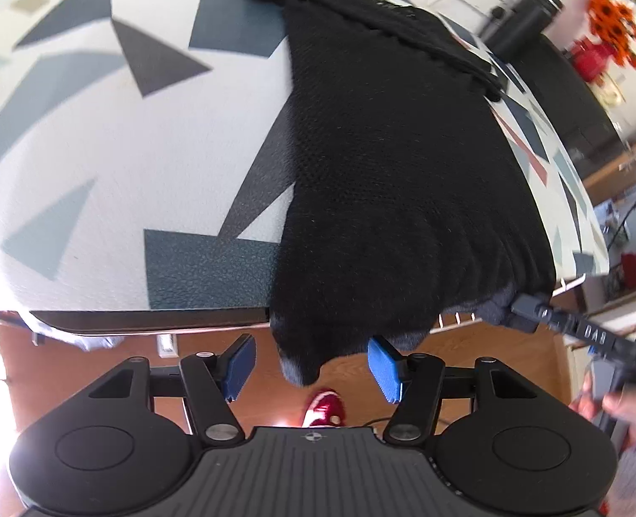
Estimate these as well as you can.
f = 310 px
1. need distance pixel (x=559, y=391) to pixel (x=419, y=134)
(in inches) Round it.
approx. 78 inches
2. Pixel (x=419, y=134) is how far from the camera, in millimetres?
approx. 225 millimetres
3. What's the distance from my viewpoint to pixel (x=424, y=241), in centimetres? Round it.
approx. 18 centimetres
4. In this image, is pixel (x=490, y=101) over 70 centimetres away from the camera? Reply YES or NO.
NO
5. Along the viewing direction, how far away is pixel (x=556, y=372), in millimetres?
approx. 1382 millimetres
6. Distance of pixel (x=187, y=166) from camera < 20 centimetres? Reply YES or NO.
YES
